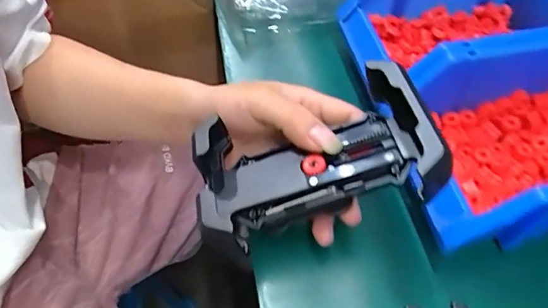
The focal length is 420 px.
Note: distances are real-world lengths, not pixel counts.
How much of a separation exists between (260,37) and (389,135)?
9.06 inches

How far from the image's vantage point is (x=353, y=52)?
14.66 inches

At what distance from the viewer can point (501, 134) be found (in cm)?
33.1

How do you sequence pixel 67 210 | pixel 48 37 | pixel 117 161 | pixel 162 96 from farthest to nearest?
pixel 117 161 > pixel 67 210 > pixel 48 37 > pixel 162 96

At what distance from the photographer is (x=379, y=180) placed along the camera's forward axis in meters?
0.237

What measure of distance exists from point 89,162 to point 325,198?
400 mm

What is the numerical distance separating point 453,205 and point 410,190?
0.148 feet

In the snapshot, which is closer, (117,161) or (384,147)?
(384,147)

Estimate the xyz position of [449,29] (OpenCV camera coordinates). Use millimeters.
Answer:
(164, -116, 392)

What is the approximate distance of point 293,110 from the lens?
0.880 ft

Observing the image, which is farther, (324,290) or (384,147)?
(324,290)

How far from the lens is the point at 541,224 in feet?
0.814

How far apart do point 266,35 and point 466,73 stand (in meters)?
0.201

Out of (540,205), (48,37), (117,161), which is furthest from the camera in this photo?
(117,161)

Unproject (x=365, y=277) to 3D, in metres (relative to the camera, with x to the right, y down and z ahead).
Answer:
(0.063, 0.085, 0.290)

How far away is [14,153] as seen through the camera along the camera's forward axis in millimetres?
368

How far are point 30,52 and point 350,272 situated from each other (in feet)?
1.077

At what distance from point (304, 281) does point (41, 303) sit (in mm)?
267

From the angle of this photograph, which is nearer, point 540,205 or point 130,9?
point 540,205

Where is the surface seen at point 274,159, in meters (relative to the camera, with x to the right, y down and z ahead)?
(0.000, 0.004, 0.277)

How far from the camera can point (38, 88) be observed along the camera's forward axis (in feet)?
1.233

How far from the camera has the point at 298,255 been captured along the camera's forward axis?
299 millimetres

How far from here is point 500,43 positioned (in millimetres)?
298
